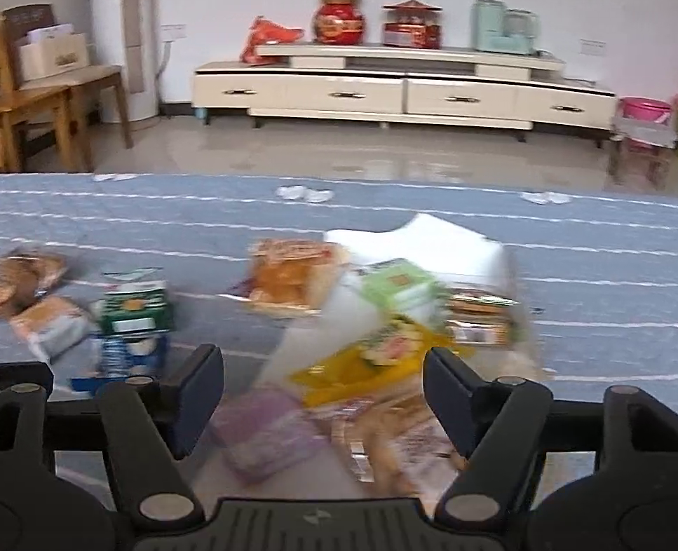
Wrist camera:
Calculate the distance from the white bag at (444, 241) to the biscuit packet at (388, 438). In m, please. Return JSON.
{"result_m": 0.232}
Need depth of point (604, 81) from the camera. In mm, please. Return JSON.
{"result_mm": 2358}
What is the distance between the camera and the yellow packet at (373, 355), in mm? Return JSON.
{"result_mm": 302}
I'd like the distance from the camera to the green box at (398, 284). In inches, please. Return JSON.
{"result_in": 16.2}
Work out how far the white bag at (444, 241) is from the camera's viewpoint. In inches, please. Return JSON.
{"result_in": 17.2}
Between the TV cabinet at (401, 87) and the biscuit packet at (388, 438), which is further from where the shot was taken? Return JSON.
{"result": "TV cabinet"}
